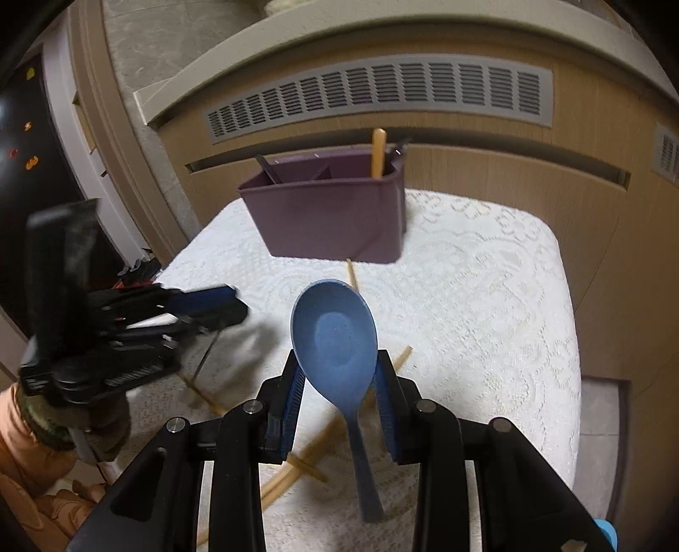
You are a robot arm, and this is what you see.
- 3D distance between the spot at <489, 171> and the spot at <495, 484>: 366 mm
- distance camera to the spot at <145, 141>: 440 mm
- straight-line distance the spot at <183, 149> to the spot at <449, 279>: 630 mm
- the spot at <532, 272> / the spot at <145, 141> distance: 810 mm
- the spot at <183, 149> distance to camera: 483 mm
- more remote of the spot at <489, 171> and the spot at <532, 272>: The spot at <489, 171>
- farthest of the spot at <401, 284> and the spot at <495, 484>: The spot at <401, 284>
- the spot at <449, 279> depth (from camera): 255 mm
